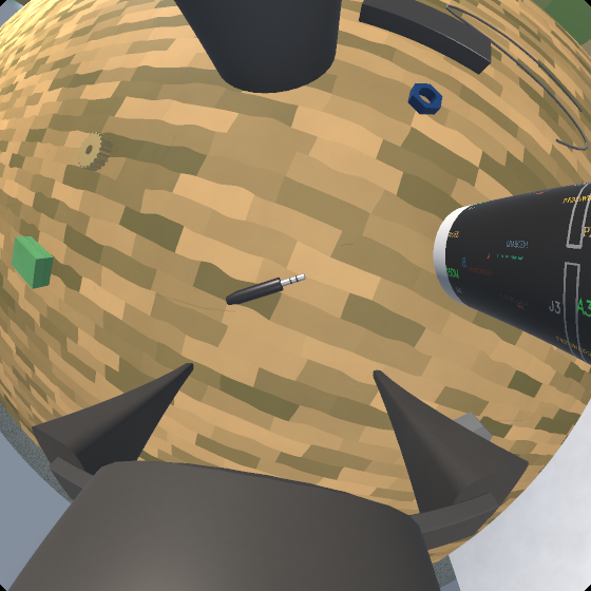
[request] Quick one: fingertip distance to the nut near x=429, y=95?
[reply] 19.3 cm
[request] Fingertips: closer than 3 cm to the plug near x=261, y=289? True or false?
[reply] False
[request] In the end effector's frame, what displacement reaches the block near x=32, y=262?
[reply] 21.5 cm left, then 6.6 cm up, then 1.1 cm forward
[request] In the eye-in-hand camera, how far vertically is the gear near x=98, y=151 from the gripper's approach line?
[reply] 14.0 cm up
